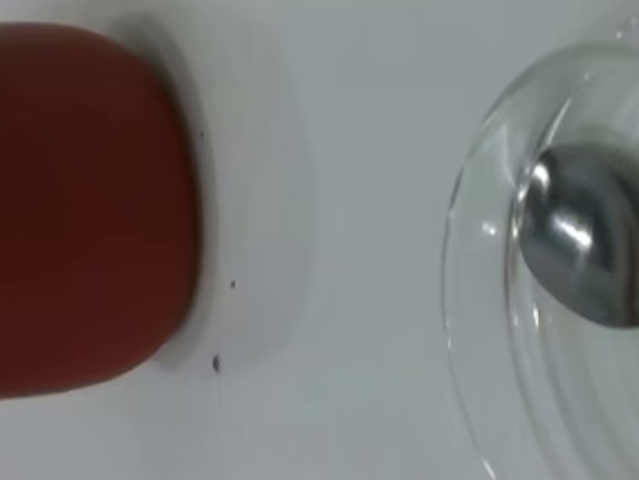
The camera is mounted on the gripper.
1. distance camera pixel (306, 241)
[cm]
29.4
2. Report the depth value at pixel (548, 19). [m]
0.216
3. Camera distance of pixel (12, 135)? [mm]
306
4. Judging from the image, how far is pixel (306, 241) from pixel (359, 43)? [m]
0.049
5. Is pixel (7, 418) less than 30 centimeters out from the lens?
no
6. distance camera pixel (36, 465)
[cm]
47.8
